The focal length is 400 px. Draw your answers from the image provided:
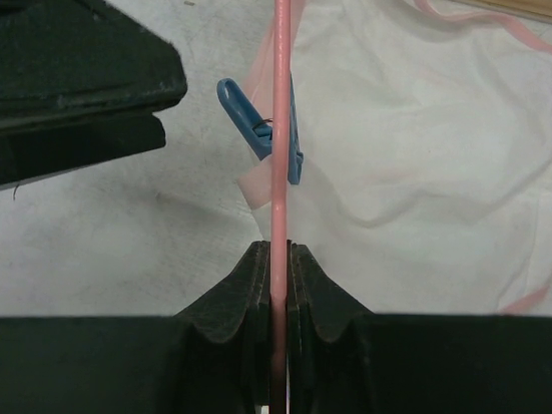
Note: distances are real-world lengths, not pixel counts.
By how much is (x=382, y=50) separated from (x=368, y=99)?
42mm

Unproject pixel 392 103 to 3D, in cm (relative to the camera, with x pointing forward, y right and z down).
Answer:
(26.9, 8.0, -7.1)

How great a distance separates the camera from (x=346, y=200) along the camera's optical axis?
0.254 meters

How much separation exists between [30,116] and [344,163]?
20.7 centimetres

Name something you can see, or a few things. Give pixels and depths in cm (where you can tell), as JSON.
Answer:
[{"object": "thin pink hanger", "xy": [281, 108]}, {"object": "pale pink-white underwear", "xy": [433, 128], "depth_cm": 25.8}, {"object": "blue clip", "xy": [261, 131], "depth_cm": 15.6}]

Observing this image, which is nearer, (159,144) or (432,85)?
(159,144)

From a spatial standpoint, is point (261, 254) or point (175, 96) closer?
point (175, 96)

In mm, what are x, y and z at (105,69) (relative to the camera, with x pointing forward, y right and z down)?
(85, -37, -30)

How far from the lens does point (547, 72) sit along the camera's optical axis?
256mm

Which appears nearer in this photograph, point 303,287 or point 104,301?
point 303,287

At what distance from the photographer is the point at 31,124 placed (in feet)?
0.263

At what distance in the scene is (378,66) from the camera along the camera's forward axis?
27.9 cm

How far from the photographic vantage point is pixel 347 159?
262 millimetres

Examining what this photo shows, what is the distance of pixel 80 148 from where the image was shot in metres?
0.165

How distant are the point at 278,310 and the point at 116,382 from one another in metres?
0.069

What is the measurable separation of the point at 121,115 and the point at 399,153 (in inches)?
8.03

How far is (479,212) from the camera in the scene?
238 millimetres

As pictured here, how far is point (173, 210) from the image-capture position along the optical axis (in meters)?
0.273
